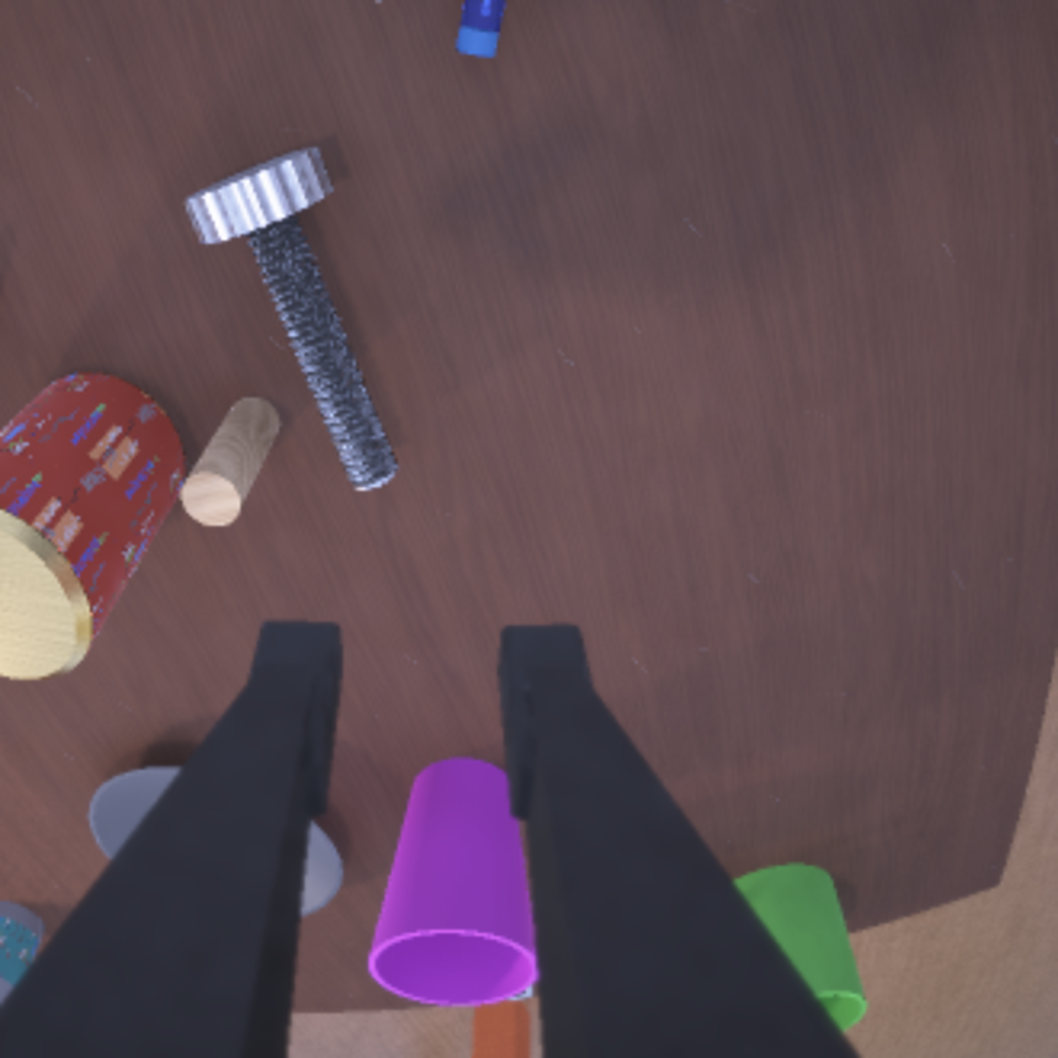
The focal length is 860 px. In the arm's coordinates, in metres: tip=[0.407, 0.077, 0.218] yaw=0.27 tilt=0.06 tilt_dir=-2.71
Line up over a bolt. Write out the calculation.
Bolt: pixel (302, 299)
Spot straight below the gripper: (465, 241)
Error right in the image ≈ -0.054 m
Error up in the image ≈ -0.014 m
Image right, in the arm's axes = (cos(yaw), sin(yaw)) = (cos(0.27), sin(0.27)) = (0.964, 0.267)
Image up, in the arm's axes = (-sin(yaw), cos(yaw)) = (-0.267, 0.964)
Move = error right · image right + error up · image up = -0.054 · (0.964, 0.267) + (-0.014) · (-0.267, 0.964) = (-0.048, -0.028) m
New position = tip + move = (0.407, 0.077) + (-0.048, -0.028) = (0.359, 0.049) m
Distance to move = √((-0.048)² + (-0.028)²) = 0.056 m
Lined up to begin with (within 0.02 m)? 0.056 ≥ 0.02, so no
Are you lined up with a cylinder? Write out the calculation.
Cylinder: pixel (232, 463)
Spot straight below the gripper: (465, 241)
Error right in the image ≈ -0.076 m
Error up in the image ≈ -0.066 m
Image right, in the arm's axes = (cos(yaw), sin(yaw)) = (cos(0.27), sin(0.27)) = (0.964, 0.267)
Image up, in the arm's axes = (-sin(yaw), cos(yaw)) = (-0.267, 0.964)
Move = error right · image right + error up · image up = -0.076 · (0.964, 0.267) + (-0.066) · (-0.267, 0.964) = (-0.056, -0.084) m
New position = tip + move = (0.407, 0.077) + (-0.056, -0.084) = (0.351, -0.007) m
Distance to move = √((-0.056)² + (-0.084)²) = 0.101 m
Lined up (within 0.02 m)? 0.101 ≥ 0.02, so no
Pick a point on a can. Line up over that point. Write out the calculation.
Can: pixel (46, 527)
Spot straight below the gripper: (465, 241)
Error right in the image ≈ -0.124 m
Error up in the image ≈ -0.064 m
Image right, in the arm's axes = (cos(yaw), sin(yaw)) = (cos(0.27), sin(0.27)) = (0.964, 0.267)
Image up, in the arm's axes = (-sin(yaw), cos(yaw)) = (-0.267, 0.964)
Move = error right · image right + error up · image up = -0.124 · (0.964, 0.267) + (-0.064) · (-0.267, 0.964) = (-0.102, -0.095) m
New position = tip + move = (0.407, 0.077) + (-0.102, -0.095) = (0.305, -0.018) m
Distance to move = √((-0.102)² + (-0.095)²) = 0.139 m
Lined up to begin with (within 0.02 m)? 0.139 ≥ 0.02, so no
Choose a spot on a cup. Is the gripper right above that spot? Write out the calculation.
Cup: pixel (456, 892)
Spot straight below the gripper: (465, 241)
Error right in the image ≈ 0.009 m
Error up in the image ≈ -0.253 m
Image right, in the arm's axes = (cos(yaw), sin(yaw)) = (cos(0.27), sin(0.27)) = (0.964, 0.267)
Image up, in the arm's axes = (-sin(yaw), cos(yaw)) = (-0.267, 0.964)
Move = error right · image right + error up · image up = 0.009 · (0.964, 0.267) + (-0.253) · (-0.267, 0.964) = (0.076, -0.241) m
New position = tip + move = (0.407, 0.077) + (0.076, -0.241) = (0.483, -0.164) m
Distance to move = √(0.076² + (-0.241)²) = 0.253 m
Lined up (within 0.02 m)? 0.253 ≥ 0.02, so no
